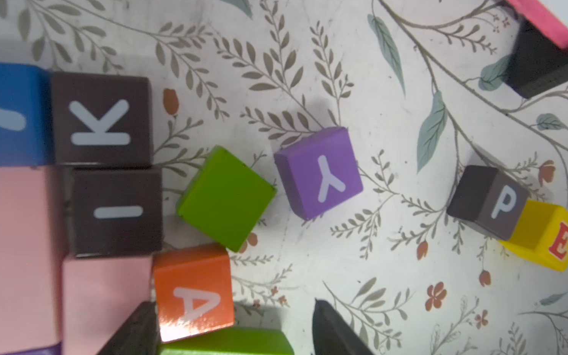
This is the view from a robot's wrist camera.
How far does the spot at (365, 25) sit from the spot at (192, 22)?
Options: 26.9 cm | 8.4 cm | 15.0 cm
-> 8.4 cm
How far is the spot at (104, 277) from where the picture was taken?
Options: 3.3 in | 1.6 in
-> 3.3 in
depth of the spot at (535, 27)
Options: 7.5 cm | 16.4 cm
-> 16.4 cm
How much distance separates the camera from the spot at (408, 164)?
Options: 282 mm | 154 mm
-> 154 mm
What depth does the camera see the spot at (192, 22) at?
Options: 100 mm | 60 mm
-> 100 mm
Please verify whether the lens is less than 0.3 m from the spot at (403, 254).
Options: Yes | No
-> Yes
